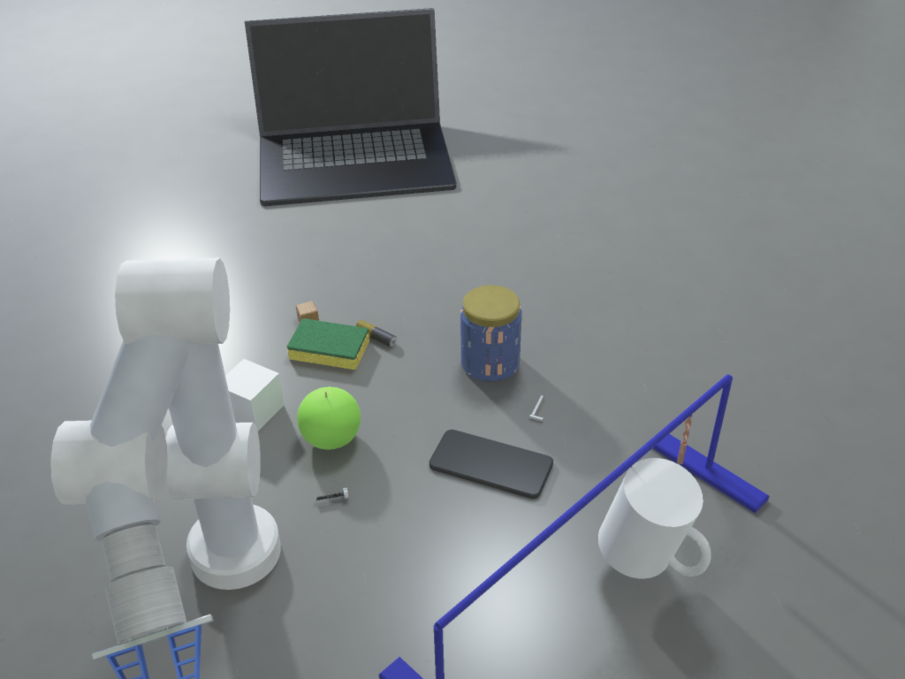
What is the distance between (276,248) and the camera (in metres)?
1.677

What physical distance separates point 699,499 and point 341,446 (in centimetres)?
47.2

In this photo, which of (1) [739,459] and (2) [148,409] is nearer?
(2) [148,409]

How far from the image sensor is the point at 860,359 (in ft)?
4.767

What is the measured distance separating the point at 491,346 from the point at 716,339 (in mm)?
356

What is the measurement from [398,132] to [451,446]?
83.2 cm

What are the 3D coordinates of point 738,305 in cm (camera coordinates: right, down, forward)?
(44.0, -5.2, 155.0)

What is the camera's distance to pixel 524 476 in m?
1.280

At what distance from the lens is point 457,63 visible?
2198mm

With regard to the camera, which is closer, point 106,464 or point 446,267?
point 106,464

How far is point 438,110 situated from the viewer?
6.445 ft

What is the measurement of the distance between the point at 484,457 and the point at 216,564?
363 mm

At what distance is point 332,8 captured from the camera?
95.73 inches

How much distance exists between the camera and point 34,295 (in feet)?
5.211

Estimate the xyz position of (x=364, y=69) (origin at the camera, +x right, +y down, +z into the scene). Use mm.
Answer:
(-167, -512, 1909)

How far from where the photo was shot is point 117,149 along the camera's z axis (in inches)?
76.01
